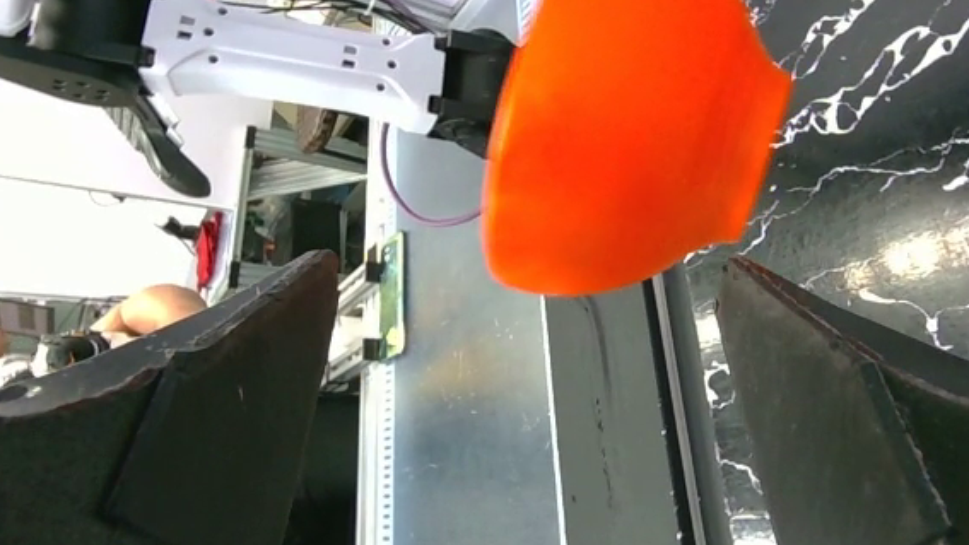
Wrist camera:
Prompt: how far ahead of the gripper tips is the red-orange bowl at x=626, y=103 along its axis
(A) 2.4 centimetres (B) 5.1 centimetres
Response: A

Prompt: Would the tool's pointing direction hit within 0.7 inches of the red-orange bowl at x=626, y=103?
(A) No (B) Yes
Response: A

